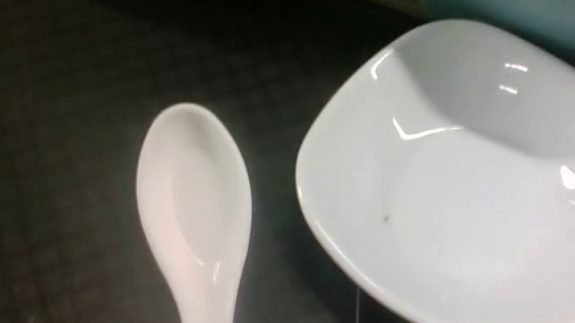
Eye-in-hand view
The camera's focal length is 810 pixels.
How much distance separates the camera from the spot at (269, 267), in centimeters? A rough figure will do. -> Close to 32 cm.
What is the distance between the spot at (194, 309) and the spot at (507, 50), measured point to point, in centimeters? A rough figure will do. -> Roughly 16 cm in a straight line.
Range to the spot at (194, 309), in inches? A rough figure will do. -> The camera is 12 in from the spot at (194, 309).
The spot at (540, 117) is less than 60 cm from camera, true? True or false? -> True.
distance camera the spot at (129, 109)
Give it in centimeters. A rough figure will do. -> It's 35 cm away.
